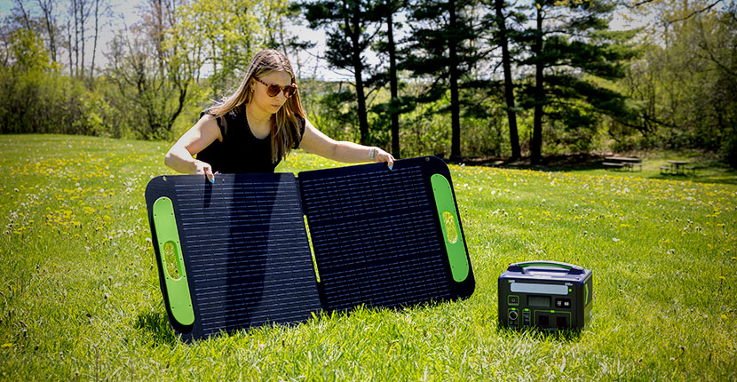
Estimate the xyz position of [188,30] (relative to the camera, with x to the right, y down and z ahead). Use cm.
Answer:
(-1206, -1075, 3247)

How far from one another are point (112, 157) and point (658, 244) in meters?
14.4

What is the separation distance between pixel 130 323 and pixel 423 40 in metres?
25.8

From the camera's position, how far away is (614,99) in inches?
968

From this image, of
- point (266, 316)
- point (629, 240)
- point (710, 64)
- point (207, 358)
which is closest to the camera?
point (207, 358)

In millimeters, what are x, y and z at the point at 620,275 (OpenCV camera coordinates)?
(2214, 746, 4258)

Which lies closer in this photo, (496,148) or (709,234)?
(709,234)

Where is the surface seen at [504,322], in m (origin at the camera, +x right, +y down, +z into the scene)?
(0.86, 0.83, 3.06)

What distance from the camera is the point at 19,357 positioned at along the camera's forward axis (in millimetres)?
2514

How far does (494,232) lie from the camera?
5.77 meters

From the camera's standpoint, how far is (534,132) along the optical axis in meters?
26.8

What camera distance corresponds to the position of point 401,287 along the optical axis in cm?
338

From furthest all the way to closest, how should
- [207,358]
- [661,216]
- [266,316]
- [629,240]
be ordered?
[661,216] → [629,240] → [266,316] → [207,358]

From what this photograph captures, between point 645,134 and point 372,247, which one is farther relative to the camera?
point 645,134

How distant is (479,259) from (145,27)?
35.2 metres

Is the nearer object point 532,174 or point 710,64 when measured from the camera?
point 532,174

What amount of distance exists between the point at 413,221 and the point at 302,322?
3.42ft

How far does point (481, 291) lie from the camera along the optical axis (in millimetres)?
3670

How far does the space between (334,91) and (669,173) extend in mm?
18600

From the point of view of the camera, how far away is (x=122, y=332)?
287cm

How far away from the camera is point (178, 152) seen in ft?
10.5

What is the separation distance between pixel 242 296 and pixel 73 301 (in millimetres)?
1294

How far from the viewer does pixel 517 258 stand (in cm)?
461
